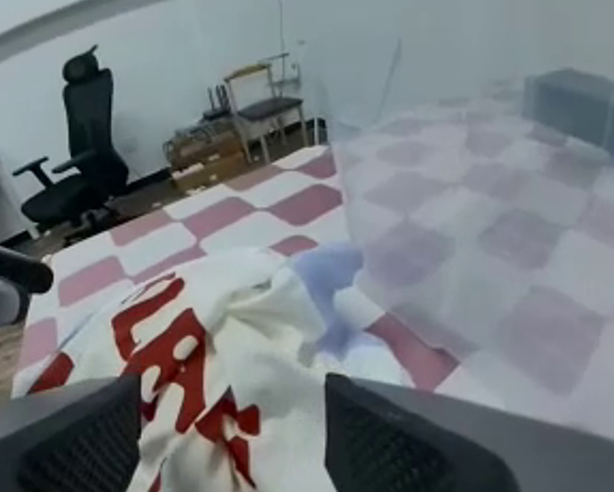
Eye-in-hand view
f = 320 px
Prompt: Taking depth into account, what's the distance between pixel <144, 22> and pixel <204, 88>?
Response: 0.67 m

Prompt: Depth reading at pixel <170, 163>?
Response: 2.35 m

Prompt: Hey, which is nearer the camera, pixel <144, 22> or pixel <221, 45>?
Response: pixel <144, 22>

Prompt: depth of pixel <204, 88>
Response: 2.22 m

